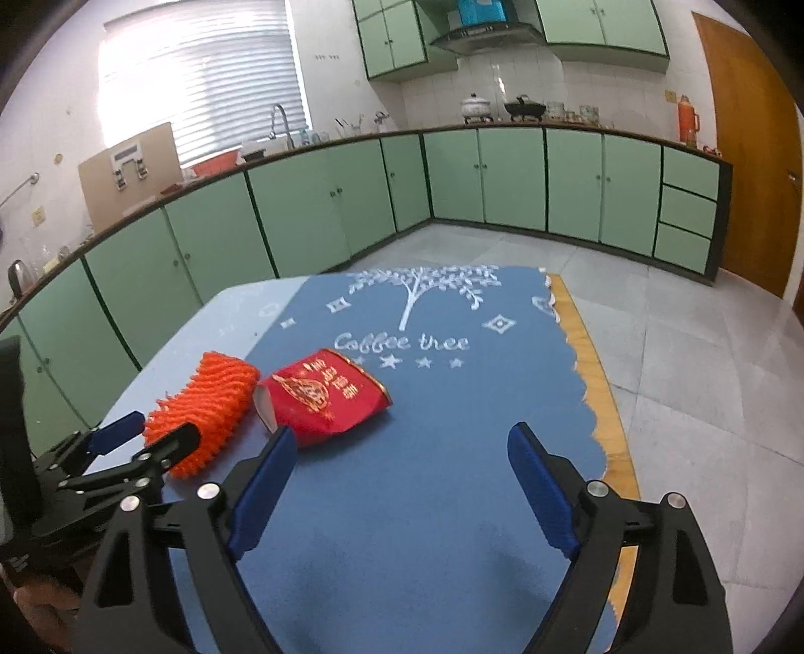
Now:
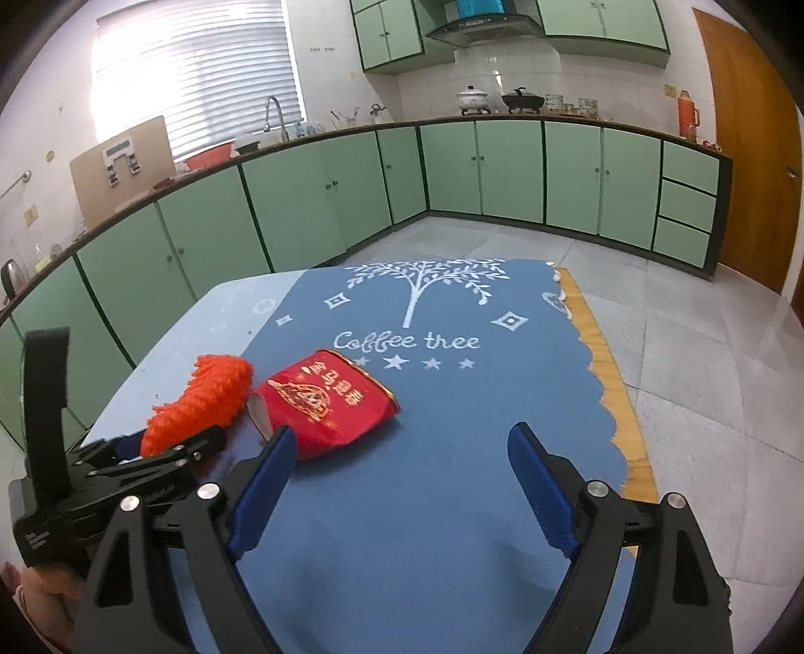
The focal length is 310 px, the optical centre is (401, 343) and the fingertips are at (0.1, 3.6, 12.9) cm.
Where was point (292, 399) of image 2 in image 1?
[294, 392]
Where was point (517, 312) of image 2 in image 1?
[506, 316]
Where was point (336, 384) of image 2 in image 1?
[335, 380]
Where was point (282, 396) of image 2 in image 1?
[285, 389]
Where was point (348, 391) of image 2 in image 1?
[345, 386]
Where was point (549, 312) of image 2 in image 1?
[538, 315]
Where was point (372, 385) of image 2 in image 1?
[367, 380]
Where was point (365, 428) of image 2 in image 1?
[359, 419]
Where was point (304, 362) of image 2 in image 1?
[306, 360]
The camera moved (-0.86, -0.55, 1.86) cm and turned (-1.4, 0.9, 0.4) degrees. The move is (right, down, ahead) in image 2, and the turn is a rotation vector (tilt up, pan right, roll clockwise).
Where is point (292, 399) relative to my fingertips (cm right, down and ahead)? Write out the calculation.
In image 1: (294, 392)
Lens distortion: small
With the camera's turn undone = (294, 392) rotated by (1.4, -0.9, -0.4) degrees = (289, 385)
Shift in y = 385 - 399 = -14 px
Pixels from centre = 385 - 343 = 42 px
Depth = (focal length · move down - pixels from centre · move ahead) / shift = (310 · (-0.55) - 42 · 1.86) / (-14) = (-170.5 - 78.12) / (-14) = -248.62 / (-14) = 17.8 cm
Right of the camera ≈ -6.6 cm
Down from the camera ≈ 3.4 cm
From the fingertips = (right, down, depth) - fingertips = (-6.6, 3.4, 17.8) - (0.1, 3.6, 12.9) = (-6.7, -0.2, 4.9) cm
Between the fingers? no
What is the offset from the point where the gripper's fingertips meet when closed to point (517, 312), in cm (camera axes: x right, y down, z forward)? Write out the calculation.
In image 1: (506, 316)
Lens distortion: too large to triangulate
Depth by eye ≈ 27.3 cm
Right of the camera ≈ 10.7 cm
Down from the camera ≈ -2.9 cm
From the fingertips = (right, down, depth) - fingertips = (10.7, -2.9, 27.3) - (0.1, 3.6, 12.9) = (10.6, -6.5, 14.4) cm
Between the fingers? no
